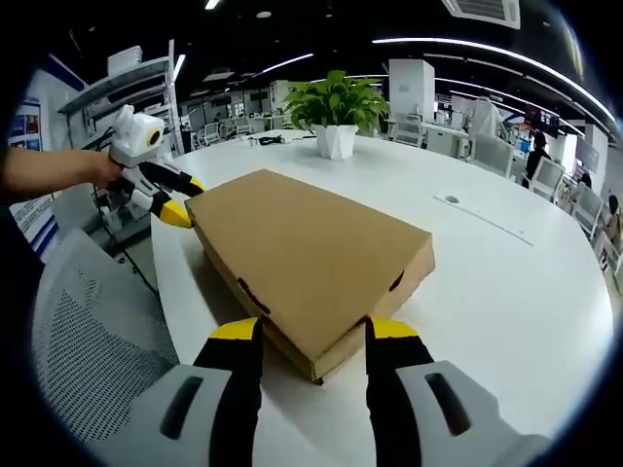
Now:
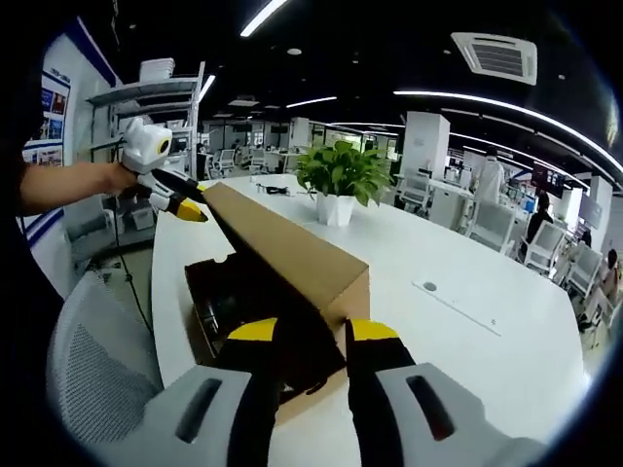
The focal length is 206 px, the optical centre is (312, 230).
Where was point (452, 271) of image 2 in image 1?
[468, 189]
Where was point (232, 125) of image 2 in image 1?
[210, 102]
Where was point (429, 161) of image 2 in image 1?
[418, 105]
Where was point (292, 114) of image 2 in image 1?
[270, 78]
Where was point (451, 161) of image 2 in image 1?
[439, 105]
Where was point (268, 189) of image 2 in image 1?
[261, 140]
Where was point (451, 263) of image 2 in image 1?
[464, 182]
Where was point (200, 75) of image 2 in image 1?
[170, 53]
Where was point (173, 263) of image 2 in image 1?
hidden
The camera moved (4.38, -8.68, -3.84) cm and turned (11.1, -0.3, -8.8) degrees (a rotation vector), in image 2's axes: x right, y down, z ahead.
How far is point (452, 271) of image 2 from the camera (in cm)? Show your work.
Match in image 1: (468, 189)
Lens distortion: too large to triangulate
Depth by eye ≈ 53.3 cm
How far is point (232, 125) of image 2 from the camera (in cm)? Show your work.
Match in image 1: (210, 102)
Lens distortion: too large to triangulate
Depth by eye ≈ 589.0 cm
